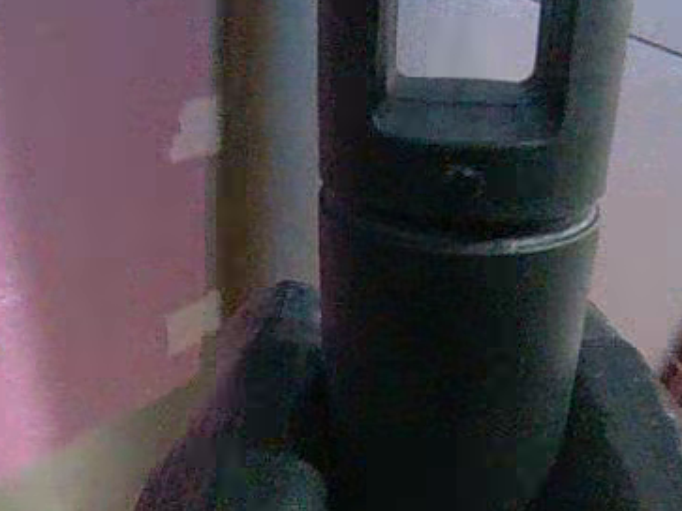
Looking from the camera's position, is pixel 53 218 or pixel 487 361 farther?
pixel 53 218

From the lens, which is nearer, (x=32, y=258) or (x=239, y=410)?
(x=239, y=410)

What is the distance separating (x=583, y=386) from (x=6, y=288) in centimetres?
34.3

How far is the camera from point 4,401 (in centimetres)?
39.0

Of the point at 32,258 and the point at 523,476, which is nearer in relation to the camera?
the point at 523,476

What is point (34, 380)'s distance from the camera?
0.40m

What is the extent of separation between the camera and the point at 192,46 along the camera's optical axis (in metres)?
0.37

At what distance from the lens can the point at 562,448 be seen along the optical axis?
0.07m

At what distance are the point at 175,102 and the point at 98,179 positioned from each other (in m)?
0.05

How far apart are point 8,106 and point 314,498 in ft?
1.00

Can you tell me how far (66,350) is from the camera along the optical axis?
403 mm

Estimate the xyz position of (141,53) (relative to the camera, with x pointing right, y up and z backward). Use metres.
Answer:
(-0.091, 0.092, -0.352)

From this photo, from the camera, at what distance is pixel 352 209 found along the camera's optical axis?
6.1cm

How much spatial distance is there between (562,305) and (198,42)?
34.2 centimetres

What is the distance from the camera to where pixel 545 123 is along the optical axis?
57 millimetres

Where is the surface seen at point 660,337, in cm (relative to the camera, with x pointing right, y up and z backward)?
(14.5, -3.7, -33.7)

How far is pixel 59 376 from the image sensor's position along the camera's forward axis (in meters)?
0.41

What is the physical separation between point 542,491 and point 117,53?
1.056 feet

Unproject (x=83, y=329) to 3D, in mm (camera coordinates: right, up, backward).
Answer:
(-136, -39, -404)

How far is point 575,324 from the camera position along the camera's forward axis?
6.2cm
